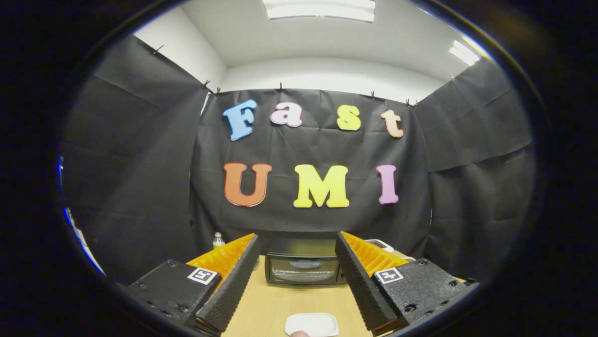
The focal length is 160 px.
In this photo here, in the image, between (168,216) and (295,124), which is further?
(295,124)

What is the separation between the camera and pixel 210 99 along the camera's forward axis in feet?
3.43

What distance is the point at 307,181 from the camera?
973mm

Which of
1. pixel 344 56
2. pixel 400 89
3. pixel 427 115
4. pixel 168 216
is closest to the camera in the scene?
pixel 168 216

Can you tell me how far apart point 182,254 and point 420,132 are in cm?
209.3

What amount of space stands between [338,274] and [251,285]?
34.8 centimetres

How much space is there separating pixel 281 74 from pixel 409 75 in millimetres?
1883

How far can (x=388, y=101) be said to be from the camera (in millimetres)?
1203

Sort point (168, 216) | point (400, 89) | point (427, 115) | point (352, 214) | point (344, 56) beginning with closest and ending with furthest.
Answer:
point (168, 216)
point (352, 214)
point (427, 115)
point (400, 89)
point (344, 56)

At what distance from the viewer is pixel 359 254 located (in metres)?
0.10

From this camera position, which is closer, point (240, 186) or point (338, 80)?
point (240, 186)

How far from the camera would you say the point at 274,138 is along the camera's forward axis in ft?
3.42

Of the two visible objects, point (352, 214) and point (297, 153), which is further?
point (297, 153)

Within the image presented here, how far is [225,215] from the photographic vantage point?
0.85 meters

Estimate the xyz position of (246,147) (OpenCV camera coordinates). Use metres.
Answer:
(-0.344, -0.159, 1.010)

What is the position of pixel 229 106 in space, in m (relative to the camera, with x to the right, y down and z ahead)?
(-0.535, -0.556, 1.068)

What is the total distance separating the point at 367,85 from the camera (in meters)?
1.49

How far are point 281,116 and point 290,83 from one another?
0.44 metres

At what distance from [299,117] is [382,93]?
94.5 cm

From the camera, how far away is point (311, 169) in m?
1.00

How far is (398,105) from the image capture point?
1.19m

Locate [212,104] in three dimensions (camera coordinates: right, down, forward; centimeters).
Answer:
(-69.1, -59.2, 104.1)

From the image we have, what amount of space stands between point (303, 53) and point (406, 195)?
7.344ft
